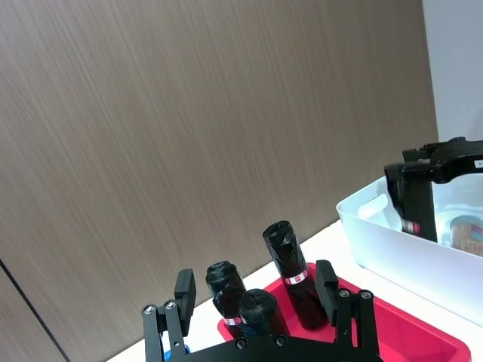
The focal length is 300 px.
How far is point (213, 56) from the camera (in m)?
0.531
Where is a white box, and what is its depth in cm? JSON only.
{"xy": [443, 274], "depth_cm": 37.9}
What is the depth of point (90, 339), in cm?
49.5
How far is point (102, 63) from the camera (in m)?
0.457
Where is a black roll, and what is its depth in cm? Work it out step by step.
Pixel: (279, 235)
Endpoints: (274, 223), (316, 328)
Apparent size = √((316 − 274)² + (328 − 223)²) = 113 px
Actual size ≈ 16.3 cm
Distance from the camera = focal length × actual size / apparent size = 300 × 16.3 / 113 = 43.3 cm
